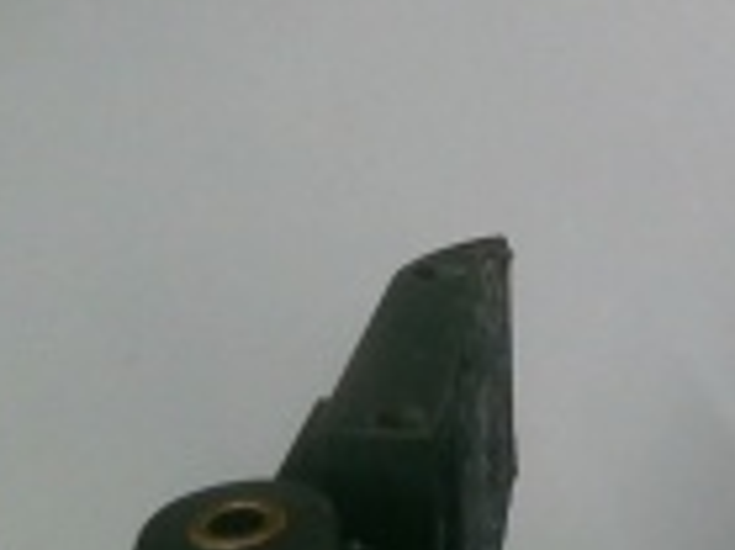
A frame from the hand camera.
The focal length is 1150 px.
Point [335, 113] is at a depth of 8.9 in.
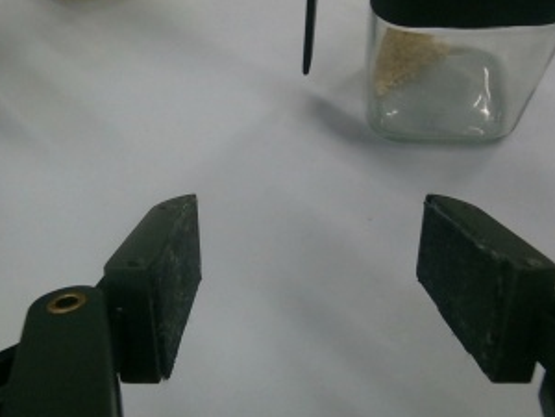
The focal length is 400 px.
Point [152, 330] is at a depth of 2.8 in.
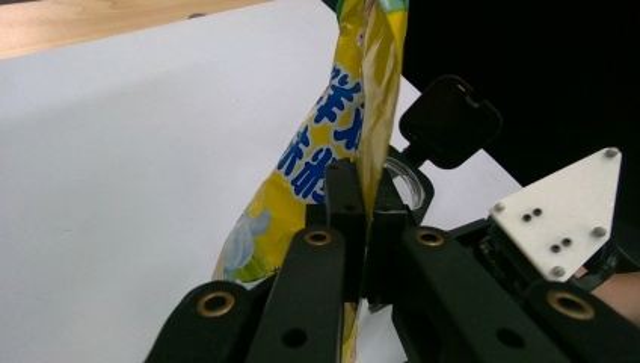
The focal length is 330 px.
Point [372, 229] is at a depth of 3.2 in.
